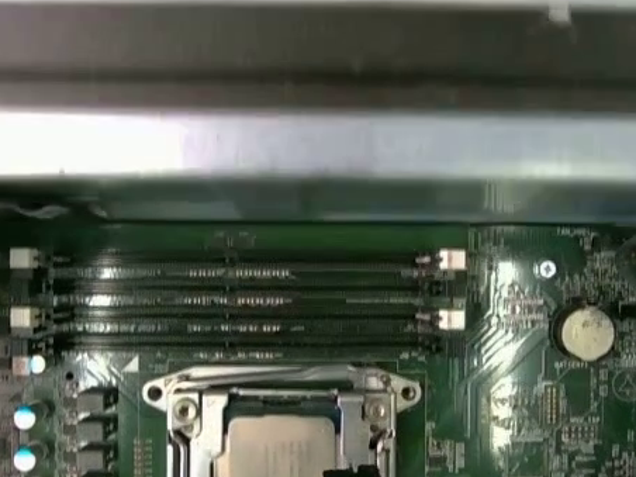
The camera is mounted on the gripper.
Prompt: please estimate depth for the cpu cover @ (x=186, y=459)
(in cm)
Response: In this image, the depth of the cpu cover @ (x=186, y=459) is roughly 19.7 cm.

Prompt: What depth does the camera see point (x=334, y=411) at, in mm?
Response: The depth of point (x=334, y=411) is 199 mm.

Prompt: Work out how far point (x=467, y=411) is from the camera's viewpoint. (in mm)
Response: From where the picture was taken, point (x=467, y=411) is about 205 mm away.

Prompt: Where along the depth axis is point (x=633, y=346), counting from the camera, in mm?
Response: The camera is separated from point (x=633, y=346) by 209 mm.

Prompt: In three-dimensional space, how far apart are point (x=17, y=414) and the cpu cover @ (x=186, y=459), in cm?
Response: Measured in 3D, the distance from point (x=17, y=414) to the cpu cover @ (x=186, y=459) is 6.2 cm.

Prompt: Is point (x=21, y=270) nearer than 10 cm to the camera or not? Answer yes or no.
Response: No

